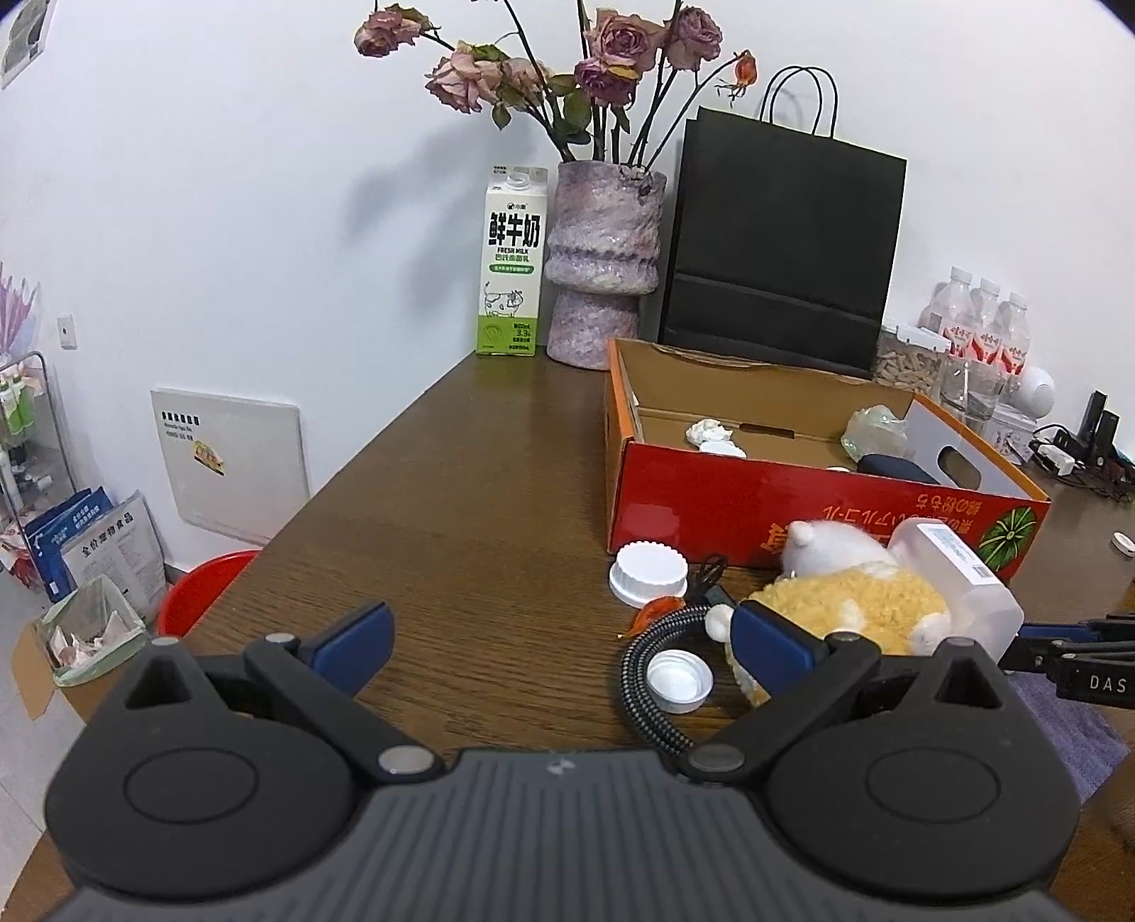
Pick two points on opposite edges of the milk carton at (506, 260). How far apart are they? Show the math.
Physical size ~ 7.0 cm
Endpoints: (482, 259), (542, 263)
Apparent size = sqrt((542 - 482)**2 + (263 - 259)**2) = 60 px
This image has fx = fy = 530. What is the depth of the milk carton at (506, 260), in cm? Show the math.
Depth = focal length * physical size / apparent size = 530 * 7.0 / 60 = 61.8 cm
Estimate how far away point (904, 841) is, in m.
0.037
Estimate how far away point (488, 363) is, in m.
0.605
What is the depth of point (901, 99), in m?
0.470
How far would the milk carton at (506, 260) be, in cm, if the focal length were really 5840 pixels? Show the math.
Depth = focal length * physical size / apparent size = 5840 * 7.0 / 60 = 681.3 cm
